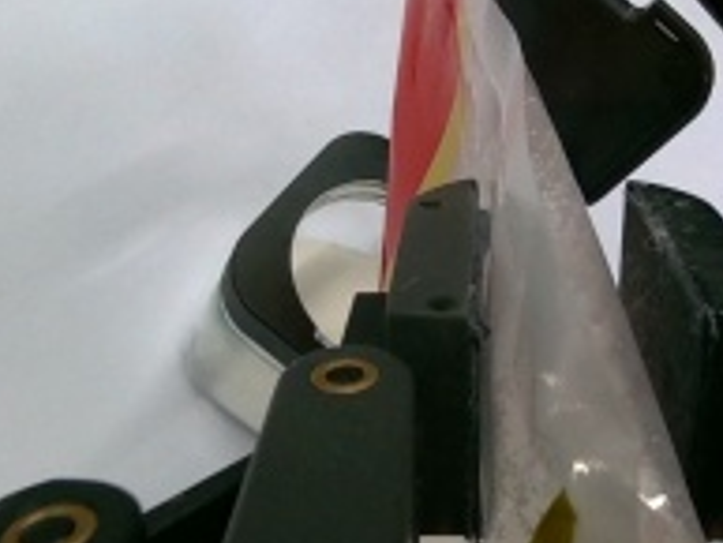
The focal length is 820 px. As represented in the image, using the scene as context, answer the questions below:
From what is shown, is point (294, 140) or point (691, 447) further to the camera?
point (294, 140)

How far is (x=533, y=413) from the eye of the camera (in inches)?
3.20

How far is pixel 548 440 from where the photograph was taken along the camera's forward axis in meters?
0.08

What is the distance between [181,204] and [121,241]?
26 mm

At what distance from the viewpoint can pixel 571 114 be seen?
0.22m

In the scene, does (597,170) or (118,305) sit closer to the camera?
(597,170)

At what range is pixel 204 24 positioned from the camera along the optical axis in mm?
342

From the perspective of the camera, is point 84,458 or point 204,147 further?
point 204,147

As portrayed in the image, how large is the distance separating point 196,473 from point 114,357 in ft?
0.15

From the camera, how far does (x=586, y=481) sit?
0.243 ft

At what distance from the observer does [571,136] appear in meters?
0.23

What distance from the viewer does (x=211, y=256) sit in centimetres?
30.7

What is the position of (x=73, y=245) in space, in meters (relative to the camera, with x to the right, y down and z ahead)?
(-0.096, -0.009, 0.292)

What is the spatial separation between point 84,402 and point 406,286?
0.703 feet

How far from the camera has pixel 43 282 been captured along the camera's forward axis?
284 millimetres

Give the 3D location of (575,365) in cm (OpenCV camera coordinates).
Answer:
(2.2, 1.0, 8.2)

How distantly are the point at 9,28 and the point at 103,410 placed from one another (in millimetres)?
146
